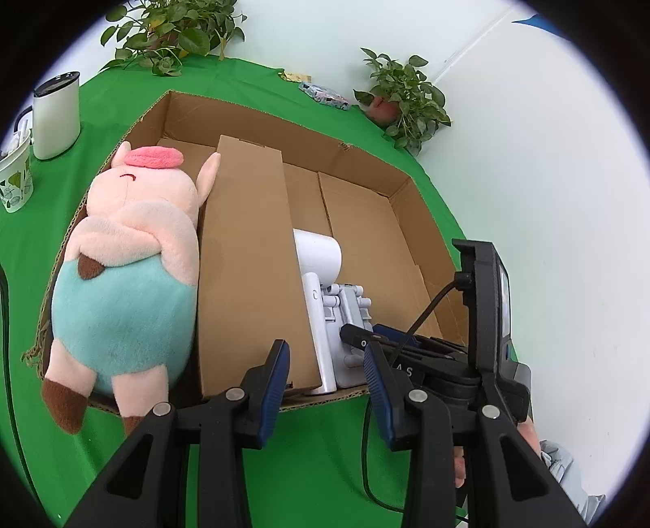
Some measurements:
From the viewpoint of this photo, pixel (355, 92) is 96.6 cm away.
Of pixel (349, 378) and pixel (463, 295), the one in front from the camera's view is pixel (463, 295).
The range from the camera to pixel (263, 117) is 29.5 cm.
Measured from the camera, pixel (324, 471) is 18.0 cm away.
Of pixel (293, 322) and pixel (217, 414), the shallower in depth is pixel (217, 414).
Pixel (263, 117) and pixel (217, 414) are 36.7 cm apart.
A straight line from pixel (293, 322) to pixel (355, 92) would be 125.7 cm long.
